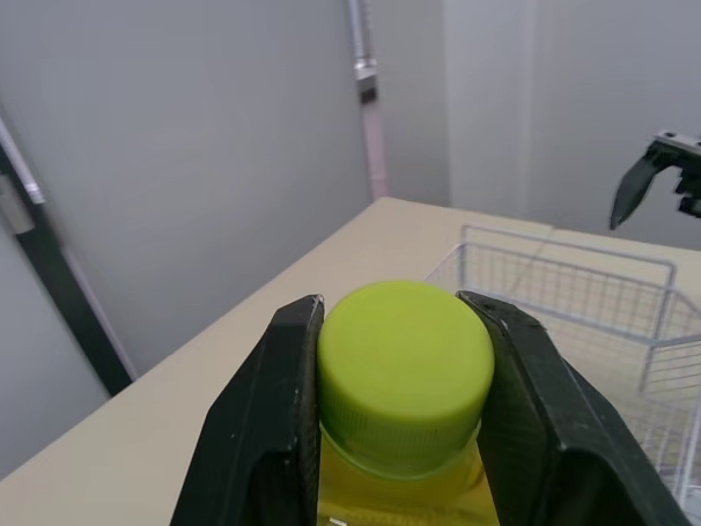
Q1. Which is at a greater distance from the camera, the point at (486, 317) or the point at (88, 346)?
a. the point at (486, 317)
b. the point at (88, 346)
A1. b

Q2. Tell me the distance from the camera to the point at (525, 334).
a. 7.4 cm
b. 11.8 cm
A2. a

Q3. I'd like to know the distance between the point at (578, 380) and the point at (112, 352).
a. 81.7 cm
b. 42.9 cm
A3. a

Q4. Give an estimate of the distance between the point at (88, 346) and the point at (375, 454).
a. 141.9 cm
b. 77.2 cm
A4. b

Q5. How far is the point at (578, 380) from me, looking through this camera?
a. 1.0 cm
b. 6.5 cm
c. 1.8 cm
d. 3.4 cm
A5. b

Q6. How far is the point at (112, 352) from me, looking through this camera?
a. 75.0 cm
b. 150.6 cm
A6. a

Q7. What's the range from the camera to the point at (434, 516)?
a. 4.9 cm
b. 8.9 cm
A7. b

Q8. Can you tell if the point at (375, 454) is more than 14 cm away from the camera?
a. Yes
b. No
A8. b

